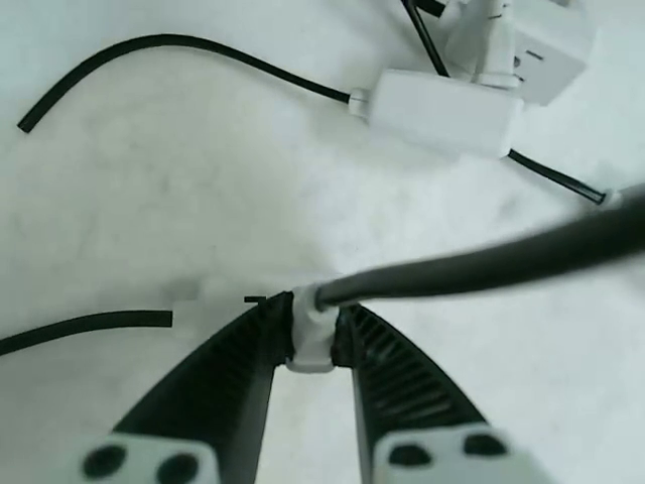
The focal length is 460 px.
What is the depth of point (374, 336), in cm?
11.2
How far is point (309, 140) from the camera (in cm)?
17.6
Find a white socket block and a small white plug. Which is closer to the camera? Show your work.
White socket block: pixel (438, 112), depth: about 14.9 cm
Small white plug: pixel (310, 344), depth: about 12.4 cm
Comparison: 12.4 < 14.9
Closer: small white plug
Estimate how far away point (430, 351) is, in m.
0.174
